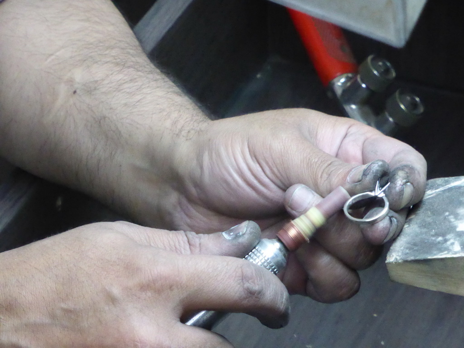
In camera coordinates, the silver ring has a depth of 29.5 cm.
The red tool handle is at a depth of 44.6 cm.
